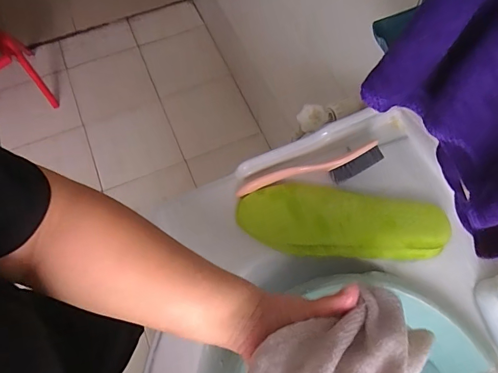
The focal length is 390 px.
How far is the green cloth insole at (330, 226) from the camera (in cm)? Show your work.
Opposite edges: (234, 216), (451, 226)
Physical span across the view ≈ 26.4 cm
Span in the image = √((451 − 234)² + (226 − 216)²) = 217 px
Distance = focal length × physical span ÷ span in the image = 390 × 26.4 ÷ 217 = 47.4 cm
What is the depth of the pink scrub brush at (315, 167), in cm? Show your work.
Opposite edges: (236, 190), (373, 147)
Physical span across the view ≈ 18.3 cm
Span in the image = √((373 − 236)² + (190 − 147)²) = 144 px
Distance = focal length × physical span ÷ span in the image = 390 × 18.3 ÷ 144 = 49.6 cm
